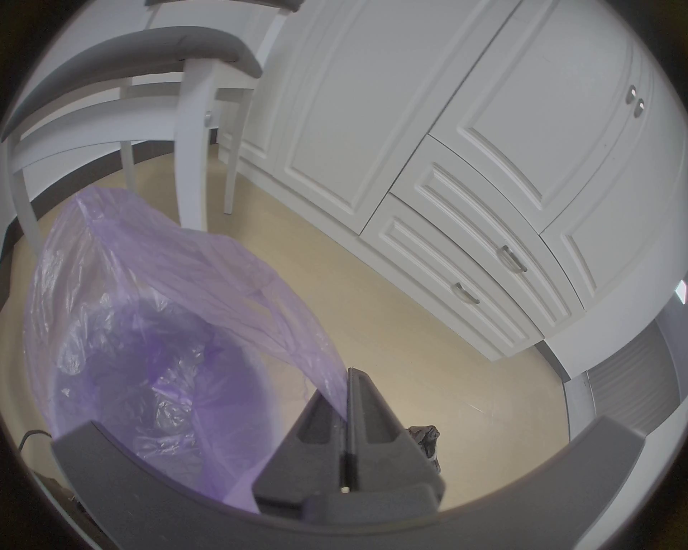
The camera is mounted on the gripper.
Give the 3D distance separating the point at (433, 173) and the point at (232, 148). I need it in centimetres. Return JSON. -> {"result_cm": 52.3}
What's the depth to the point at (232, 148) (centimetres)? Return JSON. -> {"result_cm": 38.2}
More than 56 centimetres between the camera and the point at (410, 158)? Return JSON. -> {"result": false}
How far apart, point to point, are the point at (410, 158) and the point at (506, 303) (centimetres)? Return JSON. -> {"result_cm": 54.1}
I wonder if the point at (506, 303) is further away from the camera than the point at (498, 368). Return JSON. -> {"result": false}
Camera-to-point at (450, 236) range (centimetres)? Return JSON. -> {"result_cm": 47.5}
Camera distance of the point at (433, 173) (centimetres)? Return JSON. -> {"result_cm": 40.8}
